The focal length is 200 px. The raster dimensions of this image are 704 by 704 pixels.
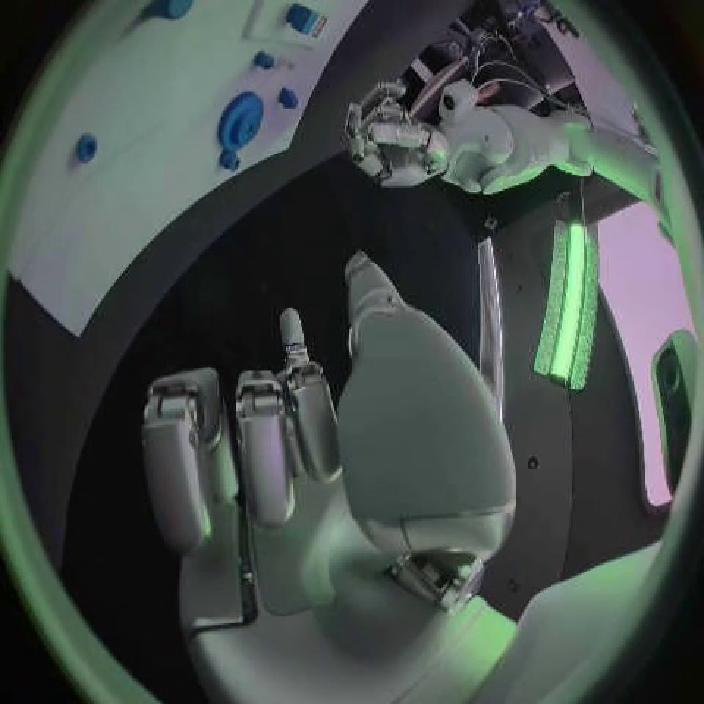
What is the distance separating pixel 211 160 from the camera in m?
0.16

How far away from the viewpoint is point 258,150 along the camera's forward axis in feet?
0.72
